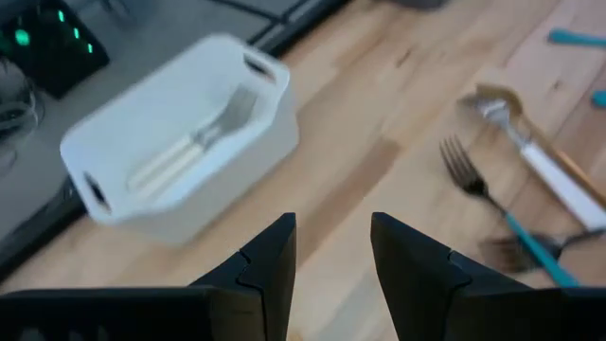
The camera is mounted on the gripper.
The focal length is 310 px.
Measured from the fingertips in the gripper frame, the white bin @ (x=175, y=100) lies 16 cm left, 2 cm up and 25 cm forward.
Laterally, the blue-handled fork @ (x=468, y=179) lies away from the gripper tips by 13 cm right.
The remaining forward travel before the fingers are even with the blue-handled fork @ (x=468, y=179) is 15 cm.
